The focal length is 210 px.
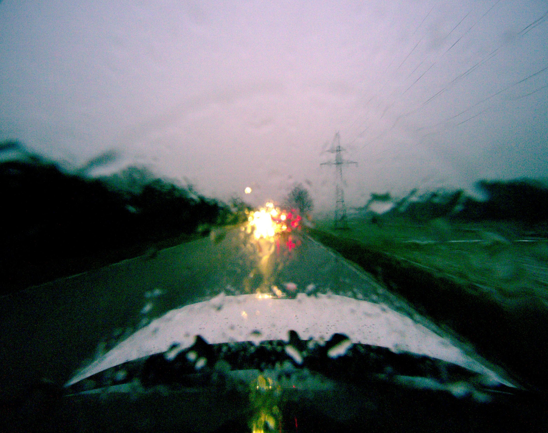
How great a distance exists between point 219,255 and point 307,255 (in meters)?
3.54

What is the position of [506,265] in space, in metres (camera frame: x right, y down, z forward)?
(20.24, 4.36, 18.16)

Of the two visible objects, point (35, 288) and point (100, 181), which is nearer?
point (35, 288)

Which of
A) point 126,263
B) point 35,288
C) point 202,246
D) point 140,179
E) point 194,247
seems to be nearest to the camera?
point 35,288

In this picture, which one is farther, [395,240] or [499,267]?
[395,240]

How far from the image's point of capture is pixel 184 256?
7987 millimetres

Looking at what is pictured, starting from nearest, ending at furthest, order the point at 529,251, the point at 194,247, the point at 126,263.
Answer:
the point at 126,263 < the point at 194,247 < the point at 529,251

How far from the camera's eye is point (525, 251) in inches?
956

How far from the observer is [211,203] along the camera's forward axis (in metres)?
31.1

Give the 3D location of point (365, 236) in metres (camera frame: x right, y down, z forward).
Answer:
(18.55, 4.43, 43.44)

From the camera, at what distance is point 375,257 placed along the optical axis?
6835 millimetres

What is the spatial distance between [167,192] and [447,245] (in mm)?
37929

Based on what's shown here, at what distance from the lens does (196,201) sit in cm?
2791

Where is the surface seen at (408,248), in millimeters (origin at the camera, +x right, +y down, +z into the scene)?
(16970, 4305, 26604)

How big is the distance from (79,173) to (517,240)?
5531cm

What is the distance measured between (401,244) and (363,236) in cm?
1240

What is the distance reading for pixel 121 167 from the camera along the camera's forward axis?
15133mm

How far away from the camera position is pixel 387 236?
43768 mm

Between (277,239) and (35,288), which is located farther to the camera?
(277,239)

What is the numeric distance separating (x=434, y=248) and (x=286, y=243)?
2068 centimetres

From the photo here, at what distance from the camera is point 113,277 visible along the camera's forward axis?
532 cm

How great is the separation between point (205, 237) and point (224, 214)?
2068 centimetres

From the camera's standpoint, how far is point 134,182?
50.7ft
